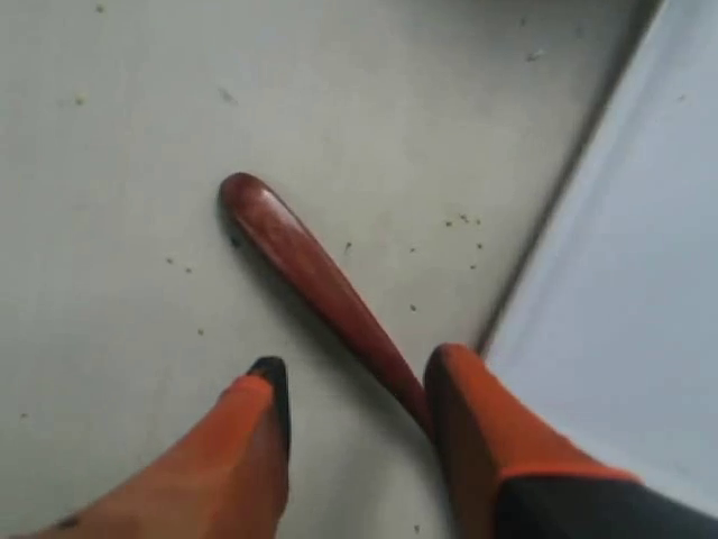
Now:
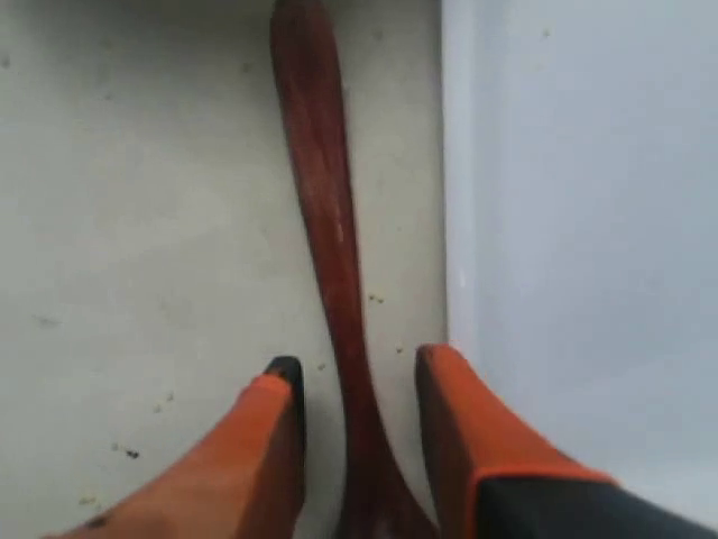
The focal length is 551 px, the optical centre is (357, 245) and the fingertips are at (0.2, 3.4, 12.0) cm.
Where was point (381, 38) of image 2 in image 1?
[579, 34]
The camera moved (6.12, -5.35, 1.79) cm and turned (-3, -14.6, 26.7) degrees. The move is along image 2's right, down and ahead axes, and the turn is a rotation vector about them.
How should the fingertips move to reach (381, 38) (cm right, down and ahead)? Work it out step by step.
In image 1: (579, 34)
Lens distortion: small
Corrected for the turn = (579, 34) rotated by (3, 14.6, -26.7) degrees = (615, -153)
Disparity in x = 615 − 381 = 234 px
Pixels from centre = 615 − 357 = 258 px
Depth = (focal length × move right − pixels from centre × move ahead) ÷ disparity = (551 × 6.12 − 258 × 1.79) ÷ 234 = (3372.12 − 461.82) ÷ 234 = 2910.3 ÷ 234 = 12.4 cm
Right of the camera = (x − centre x) × depth ÷ focal length = (381 − 357) × 12.4 ÷ 551 = 0.5 cm
Down from the camera = (y − centre y) × depth ÷ focal length = (38 − 245) × 12.4 ÷ 551 = -4.7 cm
From the fingertips = (right, down, depth) − fingertips = (0.5, -4.7, 12.4) − (0.2, 3.4, 12.0) = (0.3, -8.1, 0.4) cm
Would closing now pinch that exact spot? no
